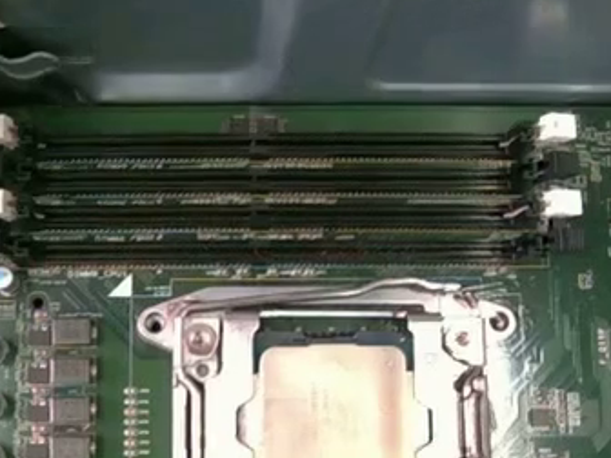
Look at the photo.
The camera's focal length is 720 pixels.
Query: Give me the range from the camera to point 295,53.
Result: Approximately 0.188 m.
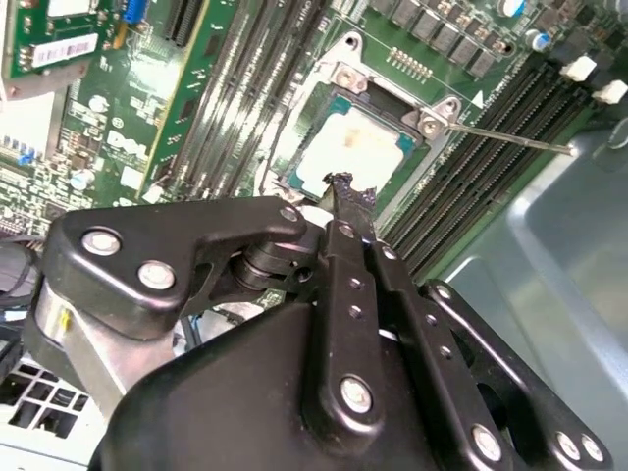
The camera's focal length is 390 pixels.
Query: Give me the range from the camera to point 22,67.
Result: Approximately 0.115 m.
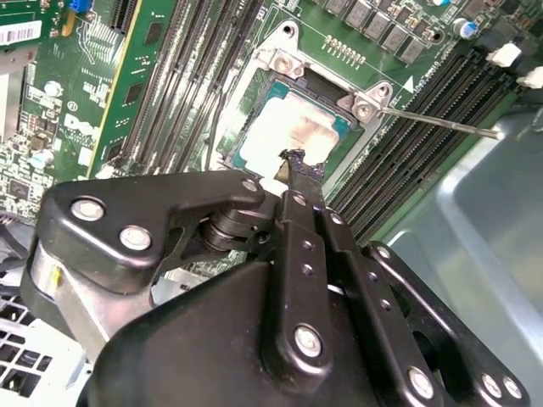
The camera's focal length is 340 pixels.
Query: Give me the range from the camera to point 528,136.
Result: Approximately 0.162 m.
